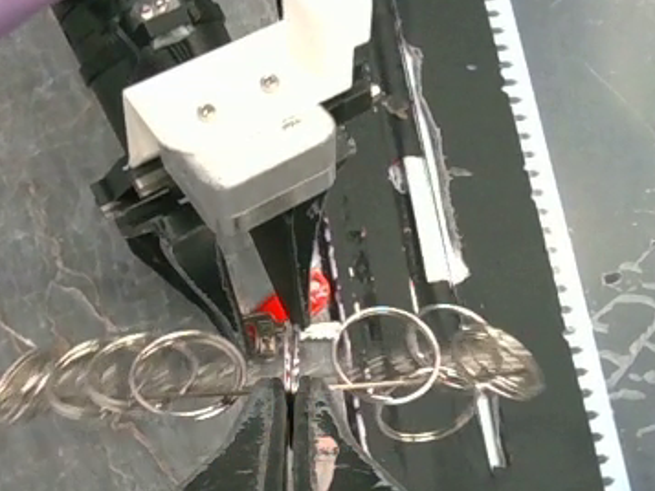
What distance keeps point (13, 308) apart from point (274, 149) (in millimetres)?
233

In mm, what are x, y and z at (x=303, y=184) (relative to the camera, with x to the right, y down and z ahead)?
(-7, -17, 230)

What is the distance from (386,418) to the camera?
0.386m

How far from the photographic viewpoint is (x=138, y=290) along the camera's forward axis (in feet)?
1.298

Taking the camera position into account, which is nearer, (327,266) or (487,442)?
(487,442)

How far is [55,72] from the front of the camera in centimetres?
42.8

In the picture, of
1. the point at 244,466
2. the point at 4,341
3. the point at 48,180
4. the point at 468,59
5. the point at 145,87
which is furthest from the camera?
the point at 468,59

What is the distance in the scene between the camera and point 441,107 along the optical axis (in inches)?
17.28

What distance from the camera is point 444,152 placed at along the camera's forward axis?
431 millimetres

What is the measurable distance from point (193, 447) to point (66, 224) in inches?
5.17

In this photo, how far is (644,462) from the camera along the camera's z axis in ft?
1.275

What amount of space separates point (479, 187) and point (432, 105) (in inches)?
2.09

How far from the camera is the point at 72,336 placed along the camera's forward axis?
1.265 ft

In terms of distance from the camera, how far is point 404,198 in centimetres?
42.3

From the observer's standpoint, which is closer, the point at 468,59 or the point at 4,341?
the point at 4,341

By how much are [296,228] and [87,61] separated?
0.330ft

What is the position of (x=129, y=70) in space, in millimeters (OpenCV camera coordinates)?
(-71, -62, 285)

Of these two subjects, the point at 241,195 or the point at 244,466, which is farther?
the point at 241,195

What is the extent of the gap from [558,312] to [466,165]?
9.1cm

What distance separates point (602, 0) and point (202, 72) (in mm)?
330

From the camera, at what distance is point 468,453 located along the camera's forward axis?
1.254ft

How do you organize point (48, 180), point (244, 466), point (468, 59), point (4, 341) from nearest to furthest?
1. point (244, 466)
2. point (4, 341)
3. point (48, 180)
4. point (468, 59)

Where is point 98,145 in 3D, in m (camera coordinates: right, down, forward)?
(-0.121, -0.052, 0.418)
